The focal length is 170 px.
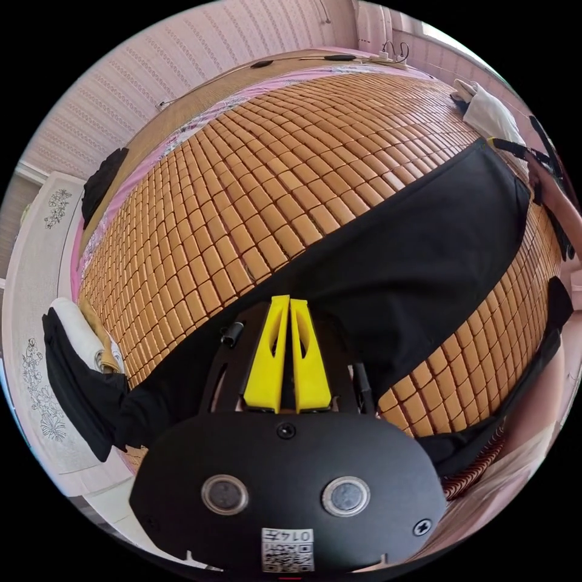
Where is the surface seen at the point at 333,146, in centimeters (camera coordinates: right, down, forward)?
(6.0, -22.6, 19.4)

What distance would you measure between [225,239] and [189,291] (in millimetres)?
84

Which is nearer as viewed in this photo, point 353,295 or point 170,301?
point 353,295

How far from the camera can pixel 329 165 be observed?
19.2cm

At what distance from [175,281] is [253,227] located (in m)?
0.136

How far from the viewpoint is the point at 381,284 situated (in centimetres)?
15.4

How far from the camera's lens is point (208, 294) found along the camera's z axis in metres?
0.199

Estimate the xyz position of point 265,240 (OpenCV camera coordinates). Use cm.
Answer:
(-3.3, -6.6, 19.4)

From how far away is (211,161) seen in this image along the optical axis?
0.772ft

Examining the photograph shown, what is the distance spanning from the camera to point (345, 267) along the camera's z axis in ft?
0.542

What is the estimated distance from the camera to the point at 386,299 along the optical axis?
0.150 meters

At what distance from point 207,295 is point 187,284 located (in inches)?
1.57

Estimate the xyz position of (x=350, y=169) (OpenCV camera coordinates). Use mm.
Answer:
(78, -172, 186)

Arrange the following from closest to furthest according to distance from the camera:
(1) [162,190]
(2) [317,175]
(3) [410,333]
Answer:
1. (3) [410,333]
2. (2) [317,175]
3. (1) [162,190]

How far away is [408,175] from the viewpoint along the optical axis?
169 millimetres

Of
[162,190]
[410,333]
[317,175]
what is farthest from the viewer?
[162,190]

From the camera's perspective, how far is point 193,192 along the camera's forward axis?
231mm

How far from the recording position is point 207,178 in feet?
0.753

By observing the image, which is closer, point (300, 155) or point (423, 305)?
point (423, 305)

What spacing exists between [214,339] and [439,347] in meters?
0.254

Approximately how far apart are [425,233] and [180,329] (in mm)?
332

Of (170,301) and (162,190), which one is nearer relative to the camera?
(170,301)

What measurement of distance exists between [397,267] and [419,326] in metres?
0.064
